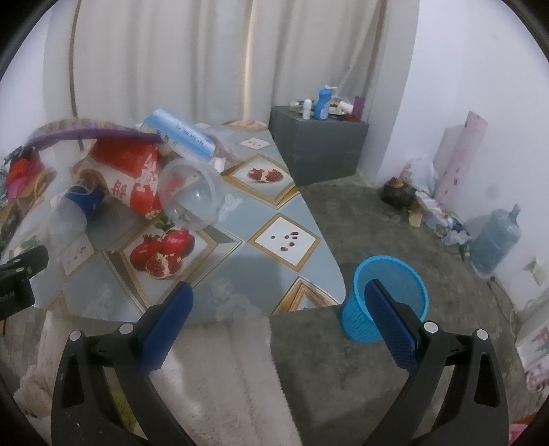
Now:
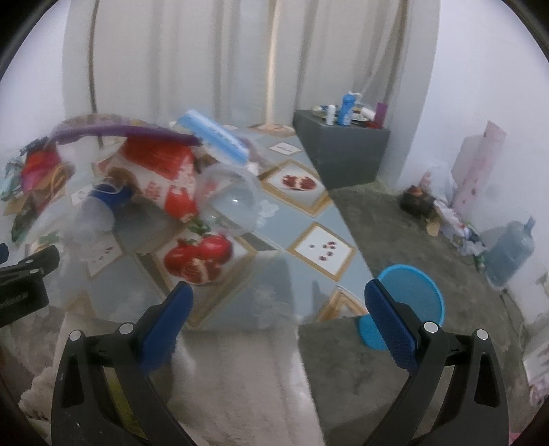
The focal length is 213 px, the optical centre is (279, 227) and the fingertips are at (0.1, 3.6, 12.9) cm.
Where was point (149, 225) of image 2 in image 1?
[119, 224]
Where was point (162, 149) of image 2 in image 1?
[127, 148]
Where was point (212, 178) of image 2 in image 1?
[177, 175]
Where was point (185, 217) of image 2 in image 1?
[150, 214]
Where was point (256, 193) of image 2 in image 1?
[213, 186]
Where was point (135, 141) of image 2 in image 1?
[103, 143]
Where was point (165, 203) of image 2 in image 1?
[130, 201]
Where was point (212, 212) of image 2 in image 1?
[177, 208]
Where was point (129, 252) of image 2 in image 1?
[100, 250]
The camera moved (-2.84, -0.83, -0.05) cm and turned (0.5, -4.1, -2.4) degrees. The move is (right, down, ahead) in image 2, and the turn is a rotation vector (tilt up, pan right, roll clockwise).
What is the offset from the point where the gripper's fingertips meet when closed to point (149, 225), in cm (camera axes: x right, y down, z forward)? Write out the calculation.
Match in image 1: (119, 224)
Lens distortion: too large to triangulate
Depth ~ 23.3 cm
Right of the camera ~ -16.4 cm
Down from the camera ~ -0.2 cm
Offset = (right, down, depth) - fingertips = (-16.4, -0.2, 23.3) - (0.1, 3.6, 12.9) = (-16.5, -3.8, 10.4) cm
If I closed now, would that point be between the fingertips? no
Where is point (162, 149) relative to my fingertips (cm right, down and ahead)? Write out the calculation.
Match in image 1: (127, 148)
Lens distortion: too large to triangulate
Depth ~ 21.8 cm
Right of the camera ~ -14.2 cm
Down from the camera ~ -9.6 cm
Offset = (right, down, depth) - fingertips = (-14.2, -9.6, 21.8) - (0.1, 3.6, 12.9) = (-14.3, -13.2, 8.9) cm
If I closed now, would that point be between the fingertips? no
